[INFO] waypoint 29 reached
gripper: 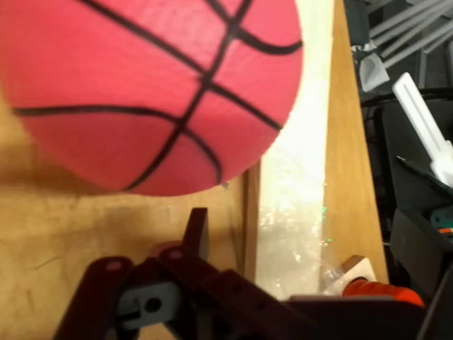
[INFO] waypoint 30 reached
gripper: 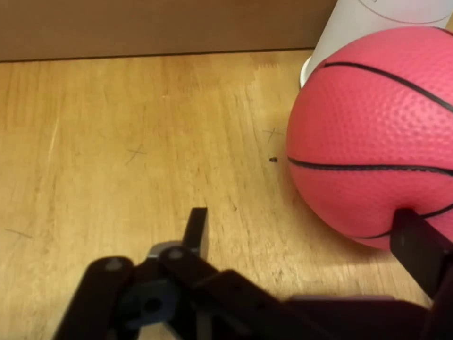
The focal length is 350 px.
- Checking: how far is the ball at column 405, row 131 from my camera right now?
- 14.1 cm
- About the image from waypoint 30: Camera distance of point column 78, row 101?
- 27.4 cm
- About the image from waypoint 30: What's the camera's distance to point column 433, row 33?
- 15.1 cm
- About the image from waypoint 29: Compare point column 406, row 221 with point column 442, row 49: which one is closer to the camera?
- point column 406, row 221
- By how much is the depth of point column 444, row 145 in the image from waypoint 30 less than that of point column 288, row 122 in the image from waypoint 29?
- 8.5 cm
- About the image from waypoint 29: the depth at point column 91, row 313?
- 8.8 cm
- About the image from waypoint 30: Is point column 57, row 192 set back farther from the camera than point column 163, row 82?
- no
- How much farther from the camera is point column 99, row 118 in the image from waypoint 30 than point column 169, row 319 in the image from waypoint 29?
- 15.3 cm
